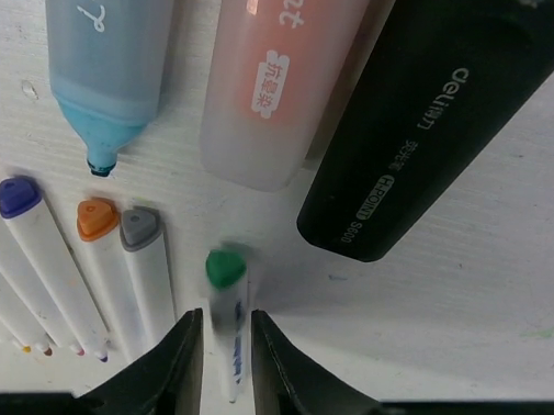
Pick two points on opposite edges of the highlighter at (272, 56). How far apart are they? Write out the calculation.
True size ~ 2.3 cm
Edge pixels: (218, 34), (334, 81)
Apparent size = sqrt((334 - 218)**2 + (81 - 34)**2) = 125 px
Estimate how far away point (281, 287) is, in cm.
14.2
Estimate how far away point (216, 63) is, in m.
0.081
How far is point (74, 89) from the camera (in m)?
0.088
